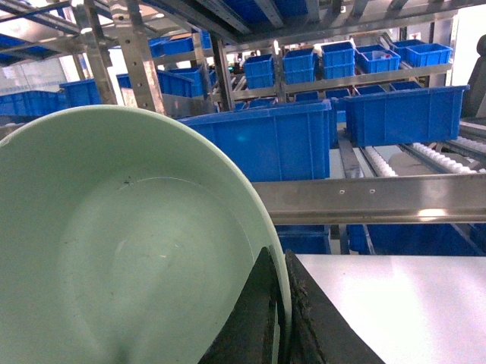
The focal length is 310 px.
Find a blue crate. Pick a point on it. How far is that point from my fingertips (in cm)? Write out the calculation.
Where the fingertips would meet: at (275, 258), depth: about 10.1 cm
Blue crate: at (424, 115), depth: about 92.8 cm
Forward = object depth - fingertip depth = 92.8 - 10.1 = 82.7 cm
Right of the fingertips: about 53.0 cm
Down from the fingertips: about -25.0 cm
Straight-line distance = sqrt(forward^2 + right^2 + down^2) = sqrt(82.7^2 + 53.0^2 + (-25.0)^2) = 101.4 cm
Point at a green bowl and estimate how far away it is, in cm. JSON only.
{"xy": [135, 230], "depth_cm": 13.1}
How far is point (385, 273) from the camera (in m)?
0.645
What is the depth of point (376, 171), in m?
0.752
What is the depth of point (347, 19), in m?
1.143
